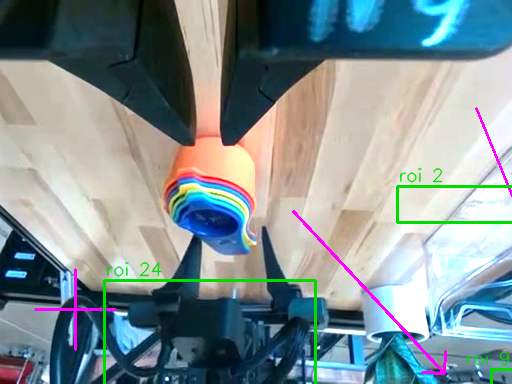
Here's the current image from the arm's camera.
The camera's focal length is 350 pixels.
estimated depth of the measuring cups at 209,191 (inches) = 11.2
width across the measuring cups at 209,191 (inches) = 3.2
